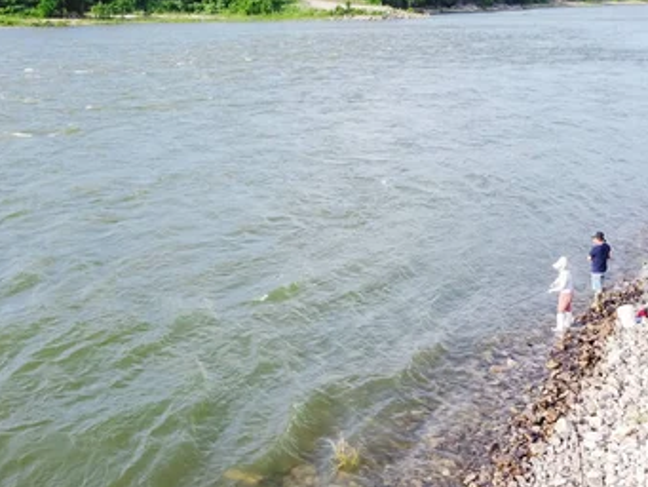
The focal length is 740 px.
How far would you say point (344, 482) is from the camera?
1342 cm

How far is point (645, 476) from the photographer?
11916 mm

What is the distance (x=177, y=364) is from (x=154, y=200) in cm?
1297

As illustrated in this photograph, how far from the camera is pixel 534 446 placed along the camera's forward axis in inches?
543

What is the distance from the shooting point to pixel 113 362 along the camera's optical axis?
57.3 feet

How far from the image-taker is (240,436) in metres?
14.9

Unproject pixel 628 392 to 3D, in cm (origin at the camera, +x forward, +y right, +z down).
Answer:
(1474, 614, 301)

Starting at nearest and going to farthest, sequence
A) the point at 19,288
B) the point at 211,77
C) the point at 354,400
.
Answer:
1. the point at 354,400
2. the point at 19,288
3. the point at 211,77

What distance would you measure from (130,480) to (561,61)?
73.8m

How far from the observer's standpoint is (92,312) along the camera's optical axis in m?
19.7

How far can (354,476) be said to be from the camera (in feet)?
44.5

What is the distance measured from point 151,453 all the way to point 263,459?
2.22 metres

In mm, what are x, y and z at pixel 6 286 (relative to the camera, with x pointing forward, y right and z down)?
(21160, -9050, 1222)

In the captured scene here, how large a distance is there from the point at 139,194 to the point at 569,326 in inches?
708

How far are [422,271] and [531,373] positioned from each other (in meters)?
6.45

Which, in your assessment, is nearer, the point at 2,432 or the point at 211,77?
the point at 2,432

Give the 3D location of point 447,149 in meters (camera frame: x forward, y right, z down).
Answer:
(38.14, 6.41, -4.88)

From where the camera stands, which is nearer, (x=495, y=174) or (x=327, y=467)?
(x=327, y=467)

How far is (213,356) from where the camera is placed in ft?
58.4

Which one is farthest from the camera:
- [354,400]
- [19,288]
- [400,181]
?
[400,181]

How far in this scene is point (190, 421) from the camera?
1536cm

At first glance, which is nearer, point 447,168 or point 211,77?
point 447,168

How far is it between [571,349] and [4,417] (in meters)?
13.0
